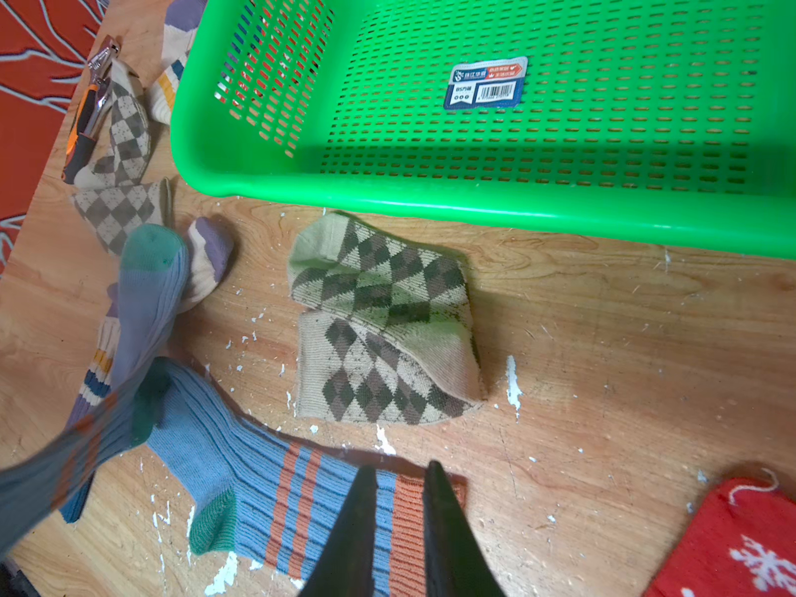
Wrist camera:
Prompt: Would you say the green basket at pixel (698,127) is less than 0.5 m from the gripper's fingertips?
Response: Yes

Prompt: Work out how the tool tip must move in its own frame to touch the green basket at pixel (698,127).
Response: 0.166 m right, 0.081 m up, 0.146 m forward

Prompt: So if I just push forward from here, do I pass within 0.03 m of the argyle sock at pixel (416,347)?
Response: Yes

